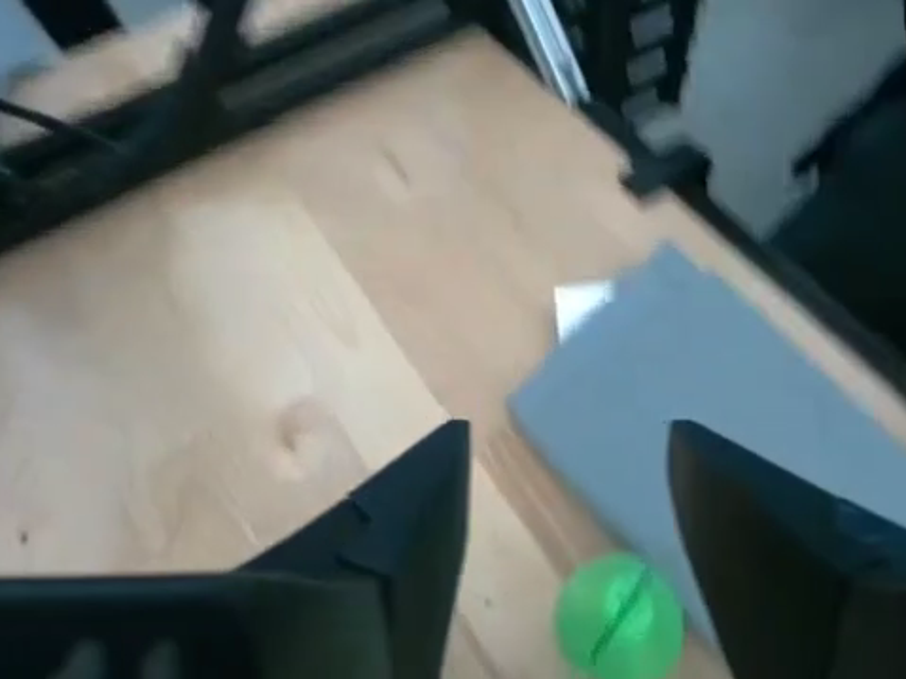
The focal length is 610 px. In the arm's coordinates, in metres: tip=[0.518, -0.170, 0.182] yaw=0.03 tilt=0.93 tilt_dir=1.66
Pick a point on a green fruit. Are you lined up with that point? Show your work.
Green fruit: pixel (621, 630)
Spot straight below the gripper: (576, 601)
Gap right in the image ≈ 0.015 m
Gap up in the image ≈ -0.011 m
Image right, in the arm's axes = (cos(yaw), sin(yaw)) = (cos(0.03), sin(0.03)) = (1.000, 0.030)
Image up, in the arm's axes = (-sin(yaw), cos(yaw)) = (-0.030, 1.000)
Move = gap right * image right + gap up * image up = 0.015 * (1.000, 0.030) + (-0.011) * (-0.030, 1.000) = (0.015, -0.011) m
New position = tip + move = (0.518, -0.170) + (0.015, -0.011) = (0.533, -0.181) m
Length of the move = sqrt(0.015^2 + (-0.011)^2) = 0.019 m
Lined up (within 0.02 m)? 0.019 < 0.02, so yes
